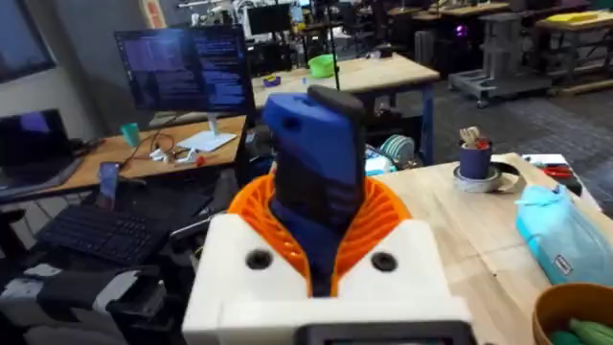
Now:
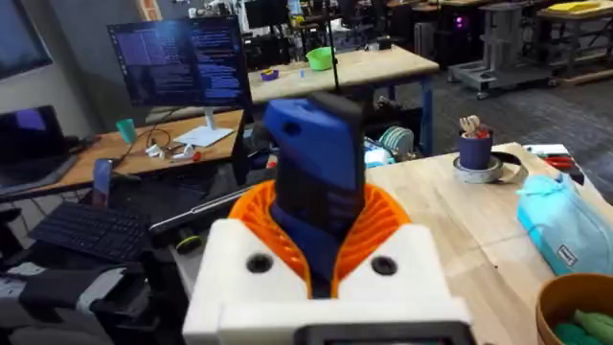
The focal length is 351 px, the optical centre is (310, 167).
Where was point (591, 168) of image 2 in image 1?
[589, 177]
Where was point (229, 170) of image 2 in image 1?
[231, 174]
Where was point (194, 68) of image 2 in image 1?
[199, 75]
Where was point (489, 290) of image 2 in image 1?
[488, 298]
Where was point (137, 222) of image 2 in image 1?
[143, 225]
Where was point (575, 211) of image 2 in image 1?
[571, 222]
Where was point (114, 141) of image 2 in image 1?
[118, 145]
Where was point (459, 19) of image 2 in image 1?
[459, 28]
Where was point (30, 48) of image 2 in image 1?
[34, 52]
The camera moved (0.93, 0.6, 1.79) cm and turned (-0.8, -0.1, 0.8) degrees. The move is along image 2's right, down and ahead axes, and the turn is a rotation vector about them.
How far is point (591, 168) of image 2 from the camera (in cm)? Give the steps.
Match in image 1: (589, 177)
Lens distortion: small
Without the rotation = (589, 177) rotated by (0.8, 0.1, -0.8) degrees = (590, 168)
Disparity in x = 590 - 591 = -1 px, too small to triangulate
Depth by eye ≈ 210.0 cm
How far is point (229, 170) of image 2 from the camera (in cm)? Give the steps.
Match in image 1: (231, 174)
Lens distortion: small
Without the rotation = (231, 174) rotated by (0.8, 0.1, -0.8) degrees = (232, 170)
Disparity in x = 232 - 229 = 3 px, too small to triangulate
Depth by eye ≈ 128.3 cm
